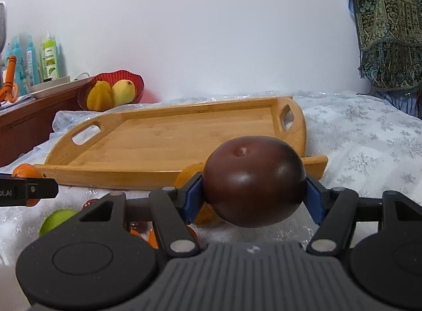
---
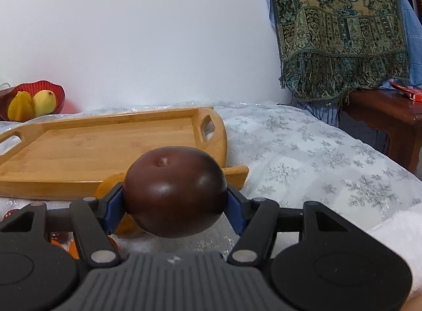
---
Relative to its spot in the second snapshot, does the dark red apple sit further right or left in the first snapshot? Right
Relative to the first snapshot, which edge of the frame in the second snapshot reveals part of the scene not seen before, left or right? Right
